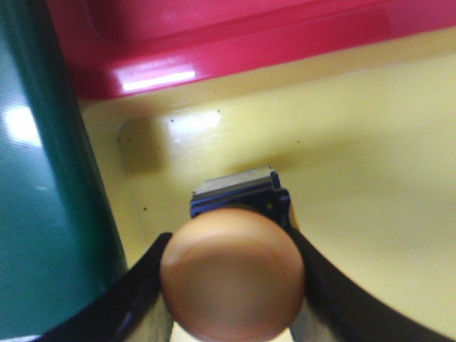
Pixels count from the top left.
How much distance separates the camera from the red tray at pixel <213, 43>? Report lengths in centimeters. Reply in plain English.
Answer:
The z-distance from the camera to the red tray at pixel <213, 43> is 14.1 cm.
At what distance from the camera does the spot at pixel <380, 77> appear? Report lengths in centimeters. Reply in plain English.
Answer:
The spot at pixel <380, 77> appears at a camera distance of 16.8 cm.
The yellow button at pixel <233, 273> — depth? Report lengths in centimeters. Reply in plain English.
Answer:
Along the camera's viewing axis, the yellow button at pixel <233, 273> is 8.9 cm out.
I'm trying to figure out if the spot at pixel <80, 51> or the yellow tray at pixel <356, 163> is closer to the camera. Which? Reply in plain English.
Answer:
Between the spot at pixel <80, 51> and the yellow tray at pixel <356, 163>, the one closer to the camera is the spot at pixel <80, 51>.
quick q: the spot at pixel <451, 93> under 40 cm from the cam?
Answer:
yes
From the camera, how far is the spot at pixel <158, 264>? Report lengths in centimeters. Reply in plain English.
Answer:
The spot at pixel <158, 264> has a depth from the camera of 9.2 cm.
